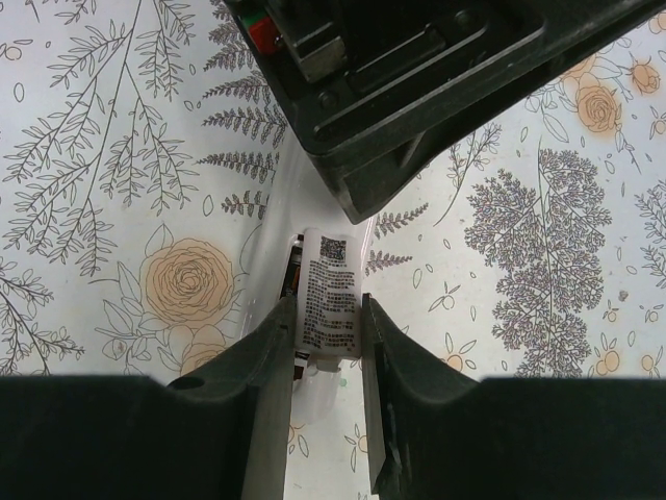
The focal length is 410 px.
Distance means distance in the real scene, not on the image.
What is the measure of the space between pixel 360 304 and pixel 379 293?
5.1 centimetres

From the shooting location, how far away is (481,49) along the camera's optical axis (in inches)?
3.00

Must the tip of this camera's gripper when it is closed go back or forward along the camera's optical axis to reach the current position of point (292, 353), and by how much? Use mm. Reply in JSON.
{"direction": "back", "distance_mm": 30}

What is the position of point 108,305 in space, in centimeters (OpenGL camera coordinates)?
(-9.7, -2.2, -17.5)

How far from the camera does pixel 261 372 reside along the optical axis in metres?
0.082

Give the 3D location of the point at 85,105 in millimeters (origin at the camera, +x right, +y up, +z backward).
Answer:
(-107, 64, -175)

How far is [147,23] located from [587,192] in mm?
239

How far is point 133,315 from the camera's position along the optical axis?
177 millimetres

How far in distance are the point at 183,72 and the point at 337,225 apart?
100 mm

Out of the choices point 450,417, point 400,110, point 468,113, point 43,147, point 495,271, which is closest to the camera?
point 450,417

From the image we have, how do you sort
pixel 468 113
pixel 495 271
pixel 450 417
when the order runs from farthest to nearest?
pixel 495 271 → pixel 468 113 → pixel 450 417

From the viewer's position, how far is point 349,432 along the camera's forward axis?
194mm

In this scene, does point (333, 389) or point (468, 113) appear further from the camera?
point (333, 389)

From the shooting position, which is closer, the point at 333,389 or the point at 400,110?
the point at 400,110

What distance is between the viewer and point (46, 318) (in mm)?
170

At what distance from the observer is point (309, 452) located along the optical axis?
19.0 cm

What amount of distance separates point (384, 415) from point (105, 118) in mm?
173

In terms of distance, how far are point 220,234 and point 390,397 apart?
0.133 meters

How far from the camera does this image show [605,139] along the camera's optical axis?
22.9cm

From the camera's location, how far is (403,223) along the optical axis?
203mm

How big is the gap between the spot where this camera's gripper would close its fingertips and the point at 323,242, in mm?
29

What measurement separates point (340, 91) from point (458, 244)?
145 millimetres

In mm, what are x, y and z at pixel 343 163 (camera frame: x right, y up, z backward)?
(2, 19, -84)

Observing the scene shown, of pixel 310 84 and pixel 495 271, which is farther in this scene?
pixel 495 271

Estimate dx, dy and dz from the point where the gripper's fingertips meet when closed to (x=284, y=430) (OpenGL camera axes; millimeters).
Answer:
(-11, -26, 46)

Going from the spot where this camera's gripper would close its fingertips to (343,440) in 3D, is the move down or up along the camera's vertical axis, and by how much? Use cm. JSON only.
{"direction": "down", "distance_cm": 6.9}

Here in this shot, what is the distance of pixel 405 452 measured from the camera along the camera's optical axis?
0.058m
